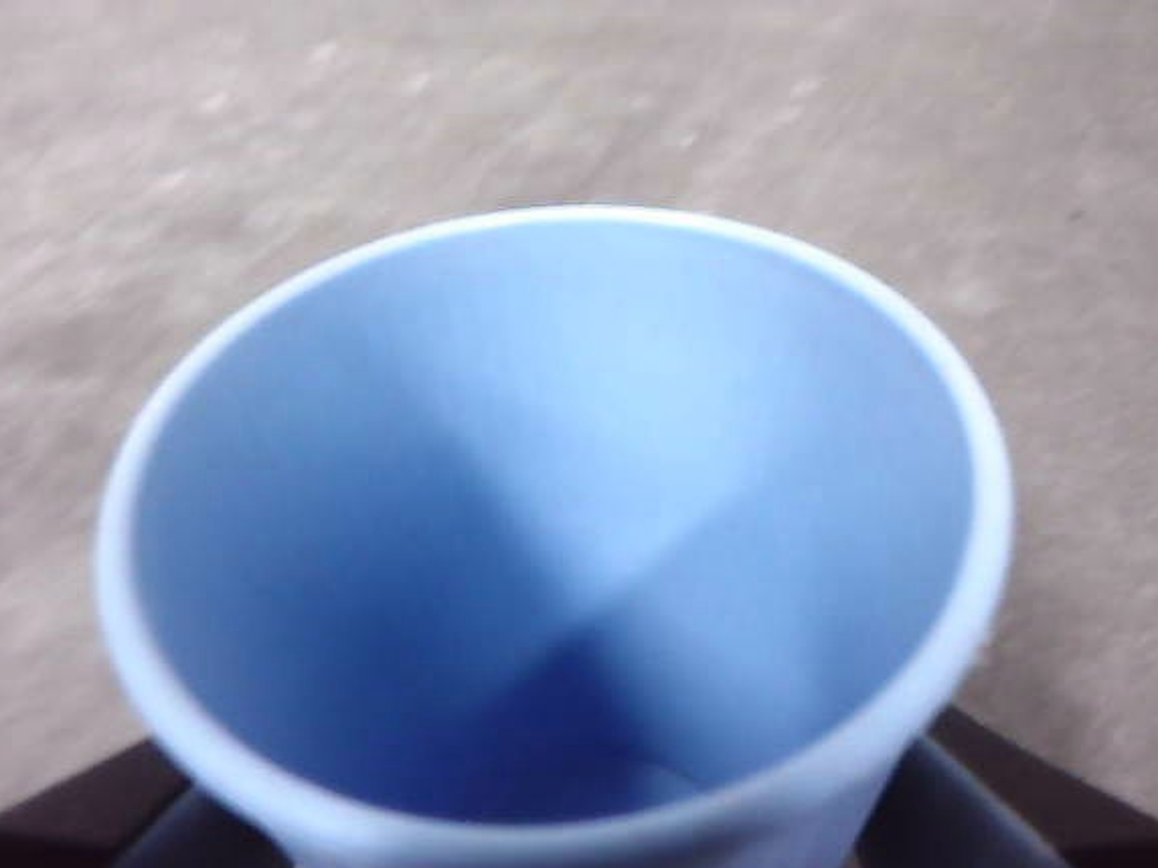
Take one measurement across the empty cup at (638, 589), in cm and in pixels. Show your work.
Real span ≈ 7.1 cm
Endpoints: (96, 589), (1001, 589)
Span in pixels = 1001 - 96 = 905 px
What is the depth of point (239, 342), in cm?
9.9
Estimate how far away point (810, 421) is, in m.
0.109
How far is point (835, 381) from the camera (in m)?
0.104
